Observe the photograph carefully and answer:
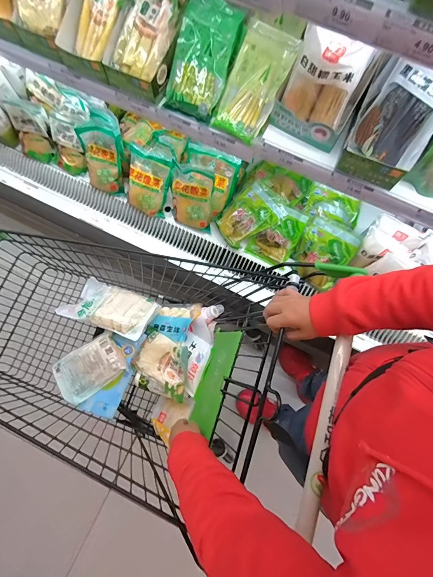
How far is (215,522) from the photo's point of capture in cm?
35.0

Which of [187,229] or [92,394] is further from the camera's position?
[187,229]

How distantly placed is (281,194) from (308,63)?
45.8 centimetres

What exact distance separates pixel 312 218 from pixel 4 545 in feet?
5.92

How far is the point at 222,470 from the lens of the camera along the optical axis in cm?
45.6

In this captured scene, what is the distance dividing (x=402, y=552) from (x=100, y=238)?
1.15m

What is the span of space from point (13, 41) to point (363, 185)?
93.7cm

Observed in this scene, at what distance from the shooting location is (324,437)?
45.1cm

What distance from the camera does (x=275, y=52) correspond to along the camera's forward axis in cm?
67.5

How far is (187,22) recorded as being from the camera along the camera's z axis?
0.68 meters

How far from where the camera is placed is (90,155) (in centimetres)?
101.2

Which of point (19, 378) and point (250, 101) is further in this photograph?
point (19, 378)

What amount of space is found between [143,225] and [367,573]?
3.316 ft

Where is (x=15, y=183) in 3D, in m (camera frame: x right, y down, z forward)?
(-0.721, -0.376, 1.083)

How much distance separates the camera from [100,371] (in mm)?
847

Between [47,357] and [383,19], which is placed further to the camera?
[47,357]

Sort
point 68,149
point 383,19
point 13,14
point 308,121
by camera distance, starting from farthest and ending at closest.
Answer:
point 68,149, point 13,14, point 308,121, point 383,19

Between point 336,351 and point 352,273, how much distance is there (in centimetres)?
13.8

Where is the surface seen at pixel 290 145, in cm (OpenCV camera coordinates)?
(17.0, -33.0, 69.8)

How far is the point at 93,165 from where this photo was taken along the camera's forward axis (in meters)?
1.01

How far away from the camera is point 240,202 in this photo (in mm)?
1000

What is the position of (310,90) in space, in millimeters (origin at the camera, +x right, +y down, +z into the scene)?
(188, -396, 603)

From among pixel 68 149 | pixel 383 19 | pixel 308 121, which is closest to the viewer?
pixel 383 19
